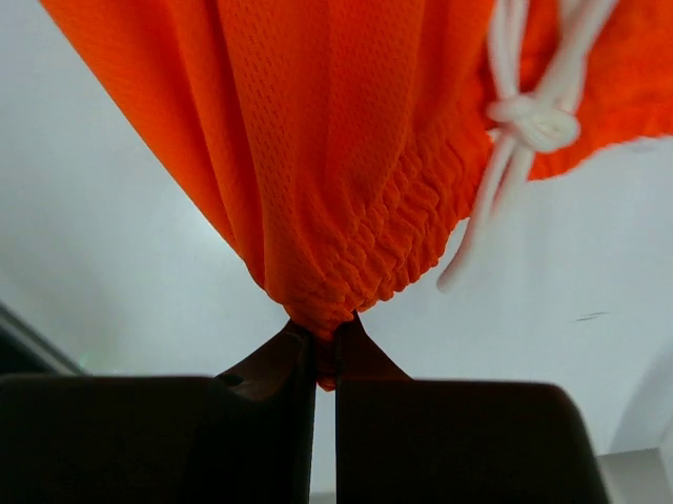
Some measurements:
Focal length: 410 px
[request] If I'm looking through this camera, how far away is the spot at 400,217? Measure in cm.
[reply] 13.7 cm
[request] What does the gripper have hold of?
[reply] The gathered edge of an orange fabric garment
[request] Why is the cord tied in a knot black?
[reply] The knotted cord is actually white, not black.
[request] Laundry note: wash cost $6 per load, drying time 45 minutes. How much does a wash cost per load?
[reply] $6 per load
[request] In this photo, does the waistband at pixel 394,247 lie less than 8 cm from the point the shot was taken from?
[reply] no
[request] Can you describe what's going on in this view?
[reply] Two dark gripper fingers are pinching the gathered edge of a bright orange mesh garment. A knotted cord hangs from the fabric on the right. The background is a plain pale surface with a few darker areas near the edges.
